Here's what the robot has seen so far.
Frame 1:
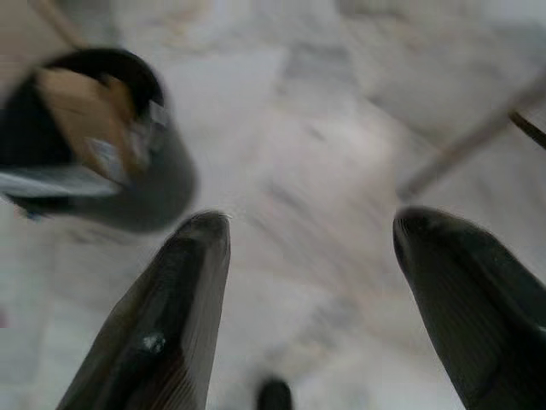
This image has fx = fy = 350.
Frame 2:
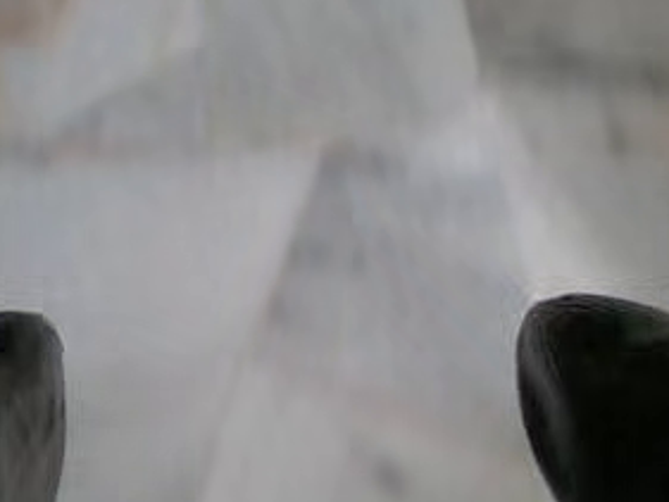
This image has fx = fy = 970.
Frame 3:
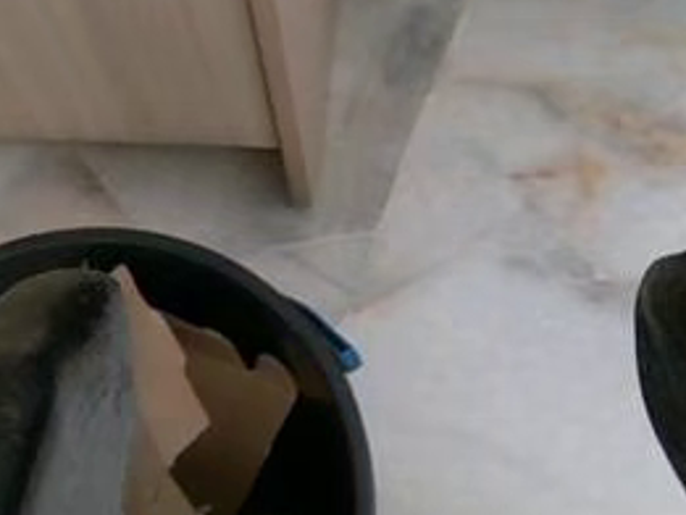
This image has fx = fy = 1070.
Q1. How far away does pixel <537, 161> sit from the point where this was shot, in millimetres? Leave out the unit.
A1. 873

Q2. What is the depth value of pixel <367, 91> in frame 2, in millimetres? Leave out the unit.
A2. 841

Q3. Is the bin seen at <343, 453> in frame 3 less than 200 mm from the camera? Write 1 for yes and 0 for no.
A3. 0

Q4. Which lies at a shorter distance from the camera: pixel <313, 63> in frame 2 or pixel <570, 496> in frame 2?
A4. pixel <570, 496> in frame 2

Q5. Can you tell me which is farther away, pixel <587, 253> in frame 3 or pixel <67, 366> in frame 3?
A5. pixel <587, 253> in frame 3

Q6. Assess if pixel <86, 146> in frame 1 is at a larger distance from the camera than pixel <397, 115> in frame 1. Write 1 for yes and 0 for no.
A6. 0

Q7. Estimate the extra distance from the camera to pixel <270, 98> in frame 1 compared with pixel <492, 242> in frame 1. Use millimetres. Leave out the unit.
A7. 759

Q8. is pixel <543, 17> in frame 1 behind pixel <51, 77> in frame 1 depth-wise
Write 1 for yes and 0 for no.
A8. 1

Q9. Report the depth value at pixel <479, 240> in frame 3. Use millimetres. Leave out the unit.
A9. 847

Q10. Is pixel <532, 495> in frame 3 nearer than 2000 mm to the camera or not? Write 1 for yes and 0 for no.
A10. 1

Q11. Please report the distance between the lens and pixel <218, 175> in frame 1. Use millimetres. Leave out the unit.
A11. 788

